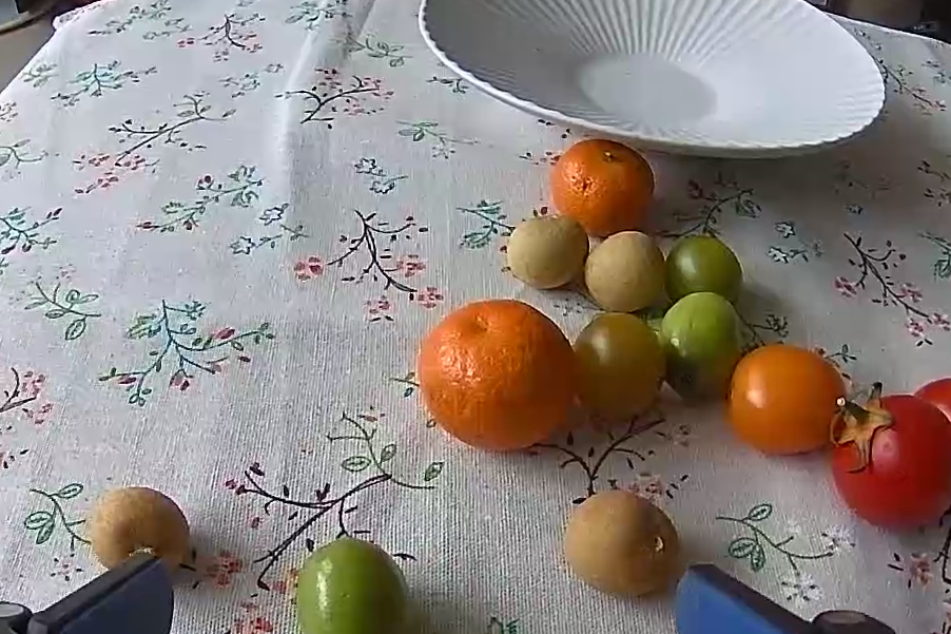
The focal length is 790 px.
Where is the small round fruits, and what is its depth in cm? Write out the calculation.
Pixel: (623, 542)
Endpoints: (602, 592), (648, 500)
Size in the image = sqrt((648 - 602)^2 + (592 - 500)^2) = 103 px
Actual size ≈ 2.5 cm
Depth = focal length * actual size / size in the image = 790 * 2.5 / 103 = 19.2 cm
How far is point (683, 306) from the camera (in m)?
0.23
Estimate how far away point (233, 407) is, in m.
0.23
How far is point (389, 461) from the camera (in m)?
0.22
